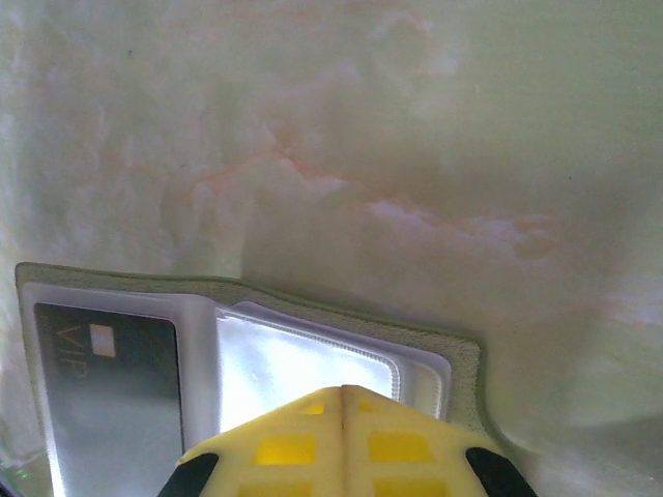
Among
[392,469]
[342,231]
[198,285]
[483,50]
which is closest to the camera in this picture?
[392,469]

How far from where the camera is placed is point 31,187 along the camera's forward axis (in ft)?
0.63

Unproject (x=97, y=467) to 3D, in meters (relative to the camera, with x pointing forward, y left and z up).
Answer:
(0.150, 0.089, -0.082)

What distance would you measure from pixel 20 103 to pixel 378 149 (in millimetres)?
182

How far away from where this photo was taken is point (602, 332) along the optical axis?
79mm

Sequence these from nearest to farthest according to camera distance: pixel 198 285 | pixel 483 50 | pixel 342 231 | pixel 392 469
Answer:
pixel 392 469
pixel 483 50
pixel 342 231
pixel 198 285

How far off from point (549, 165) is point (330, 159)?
50 millimetres

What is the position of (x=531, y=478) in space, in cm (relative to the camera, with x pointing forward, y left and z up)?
(9.3, -4.6, -5.3)

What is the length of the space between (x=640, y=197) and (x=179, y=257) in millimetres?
132

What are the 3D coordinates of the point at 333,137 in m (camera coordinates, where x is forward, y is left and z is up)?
(0.102, 0.000, 0.028)

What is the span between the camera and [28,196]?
0.643 ft

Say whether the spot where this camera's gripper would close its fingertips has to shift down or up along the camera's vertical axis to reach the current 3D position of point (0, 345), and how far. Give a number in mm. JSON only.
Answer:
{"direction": "down", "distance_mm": 25}

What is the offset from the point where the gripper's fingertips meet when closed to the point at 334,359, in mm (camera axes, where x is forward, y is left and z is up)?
(12, 2, 8)

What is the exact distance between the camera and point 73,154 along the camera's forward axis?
0.17 meters

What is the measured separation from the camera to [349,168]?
10.2cm

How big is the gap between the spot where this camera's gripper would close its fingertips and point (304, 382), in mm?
21

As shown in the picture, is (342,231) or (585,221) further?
(342,231)

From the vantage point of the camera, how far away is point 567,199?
0.08 m

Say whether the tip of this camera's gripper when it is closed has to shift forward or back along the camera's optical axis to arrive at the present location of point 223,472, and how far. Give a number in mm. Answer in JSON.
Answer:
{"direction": "back", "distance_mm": 33}

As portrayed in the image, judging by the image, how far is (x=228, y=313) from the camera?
0.12 metres

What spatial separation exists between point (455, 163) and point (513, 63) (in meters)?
0.02

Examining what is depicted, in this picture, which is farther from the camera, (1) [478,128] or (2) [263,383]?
(2) [263,383]

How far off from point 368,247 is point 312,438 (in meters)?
0.05

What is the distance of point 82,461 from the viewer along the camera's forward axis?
15.0cm

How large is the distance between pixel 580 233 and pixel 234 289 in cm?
9.3

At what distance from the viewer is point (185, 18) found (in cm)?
12.0

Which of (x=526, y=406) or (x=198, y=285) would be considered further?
(x=198, y=285)
